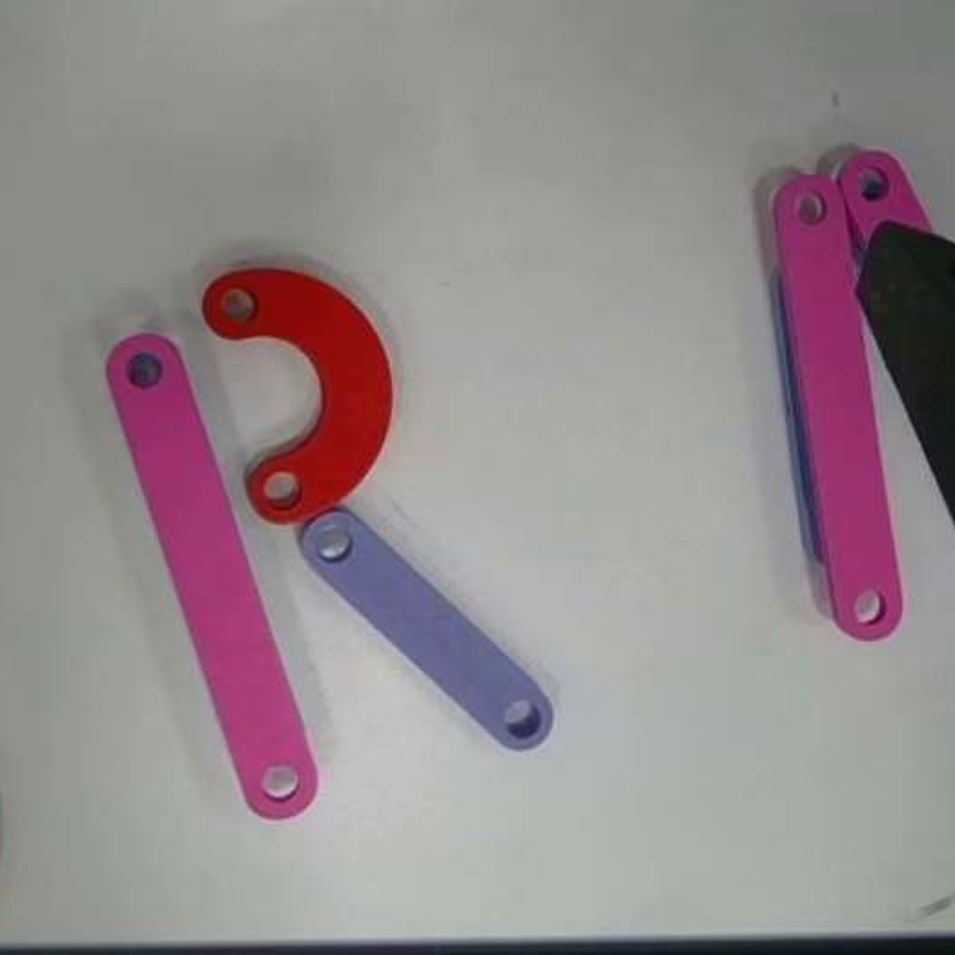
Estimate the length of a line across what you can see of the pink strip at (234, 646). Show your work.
Physical span ≈ 13.2 cm
Opposite edges: (133, 336), (290, 816)
Span in pixels = √((290 − 133)² + (816 − 336)²) = 505 px
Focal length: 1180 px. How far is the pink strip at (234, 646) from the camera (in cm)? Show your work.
Depth = focal length × physical span / span in pixels = 1180 × 13.2 / 505 = 30.8 cm
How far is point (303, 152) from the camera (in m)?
0.323
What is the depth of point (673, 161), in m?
0.333
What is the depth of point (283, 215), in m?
0.321
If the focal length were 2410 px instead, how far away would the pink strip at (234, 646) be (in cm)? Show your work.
Depth = focal length × physical span / span in pixels = 2410 × 13.2 / 505 = 63.0 cm
